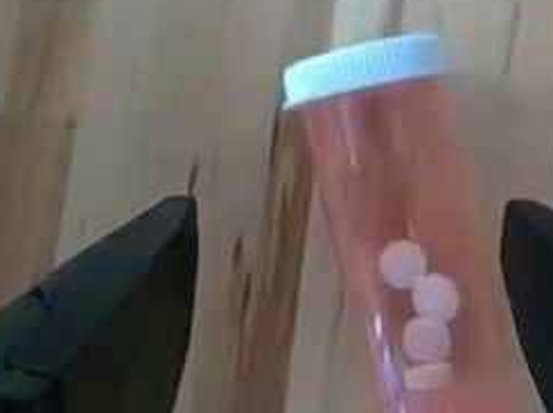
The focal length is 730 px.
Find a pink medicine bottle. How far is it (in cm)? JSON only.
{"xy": [366, 89], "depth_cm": 12.2}
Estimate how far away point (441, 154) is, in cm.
12.9
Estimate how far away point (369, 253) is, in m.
0.130
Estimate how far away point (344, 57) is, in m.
0.118
